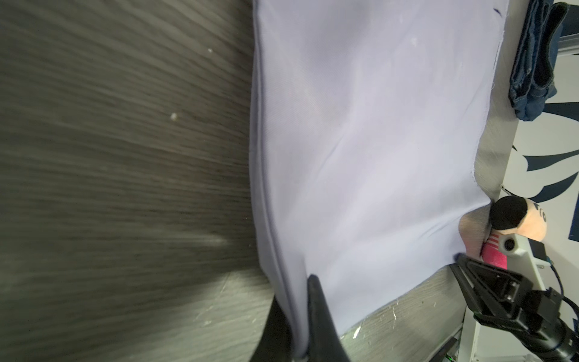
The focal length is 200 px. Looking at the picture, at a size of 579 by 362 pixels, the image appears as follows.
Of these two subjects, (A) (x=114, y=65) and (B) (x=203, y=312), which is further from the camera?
(B) (x=203, y=312)

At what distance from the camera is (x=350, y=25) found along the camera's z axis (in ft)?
0.277

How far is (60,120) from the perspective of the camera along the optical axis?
58mm

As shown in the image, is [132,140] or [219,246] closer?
[132,140]

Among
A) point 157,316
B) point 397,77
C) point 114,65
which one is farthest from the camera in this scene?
point 397,77

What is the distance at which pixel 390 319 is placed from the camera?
0.231 metres

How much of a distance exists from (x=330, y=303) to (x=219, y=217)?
0.312 feet

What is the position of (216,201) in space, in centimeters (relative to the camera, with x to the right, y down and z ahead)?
(-3.5, 1.1, 8.9)

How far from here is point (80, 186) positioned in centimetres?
6.3

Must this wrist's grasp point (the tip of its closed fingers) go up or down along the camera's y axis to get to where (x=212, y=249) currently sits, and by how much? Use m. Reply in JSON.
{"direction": "up", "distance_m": 0.019}

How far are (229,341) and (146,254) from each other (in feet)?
0.213

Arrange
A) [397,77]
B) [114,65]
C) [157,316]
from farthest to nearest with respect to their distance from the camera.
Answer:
[397,77], [157,316], [114,65]

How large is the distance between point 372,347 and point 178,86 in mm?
276

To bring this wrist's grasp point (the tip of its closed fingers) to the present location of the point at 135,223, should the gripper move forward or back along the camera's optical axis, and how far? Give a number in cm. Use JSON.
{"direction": "back", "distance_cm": 2.2}

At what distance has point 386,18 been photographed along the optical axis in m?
0.095

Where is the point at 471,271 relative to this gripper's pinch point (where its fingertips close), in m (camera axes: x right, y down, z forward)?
(0.263, 0.085, 0.209)

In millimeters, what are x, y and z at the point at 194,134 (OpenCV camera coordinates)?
(-39, -14, 78)

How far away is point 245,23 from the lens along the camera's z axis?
80 millimetres

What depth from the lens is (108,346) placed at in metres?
0.074

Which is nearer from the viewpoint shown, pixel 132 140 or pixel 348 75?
pixel 132 140

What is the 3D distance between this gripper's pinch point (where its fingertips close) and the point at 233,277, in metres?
0.031

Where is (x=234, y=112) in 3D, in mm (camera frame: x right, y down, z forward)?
(-26, -24, 85)

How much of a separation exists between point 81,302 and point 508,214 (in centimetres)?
70.7

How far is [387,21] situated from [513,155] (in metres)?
0.778

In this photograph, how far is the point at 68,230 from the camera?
63 mm

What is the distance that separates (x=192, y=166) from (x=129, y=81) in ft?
0.104

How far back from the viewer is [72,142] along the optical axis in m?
0.060
